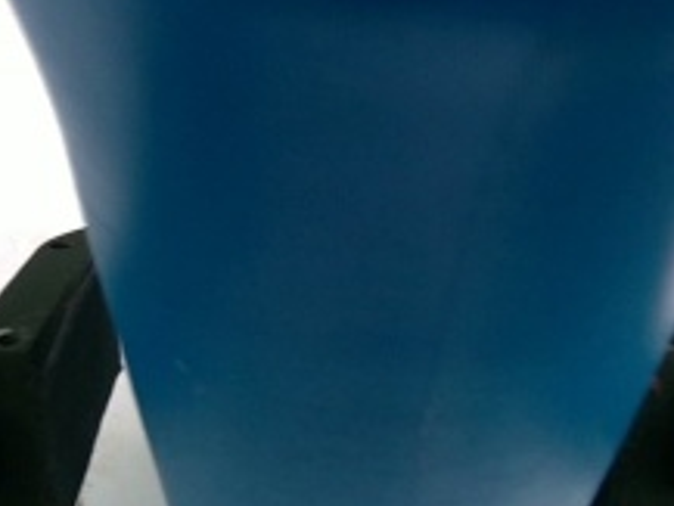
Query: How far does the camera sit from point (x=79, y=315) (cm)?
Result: It's about 7.9 centimetres away.
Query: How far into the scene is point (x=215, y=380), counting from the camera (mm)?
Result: I'd estimate 57 millimetres.
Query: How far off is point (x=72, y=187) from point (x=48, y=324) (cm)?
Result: I get 17.3 centimetres.
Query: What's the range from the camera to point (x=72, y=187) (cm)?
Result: About 23.1 centimetres from the camera.
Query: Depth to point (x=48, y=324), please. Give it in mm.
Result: It's 73 millimetres away.
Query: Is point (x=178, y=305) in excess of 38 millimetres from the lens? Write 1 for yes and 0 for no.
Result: 1
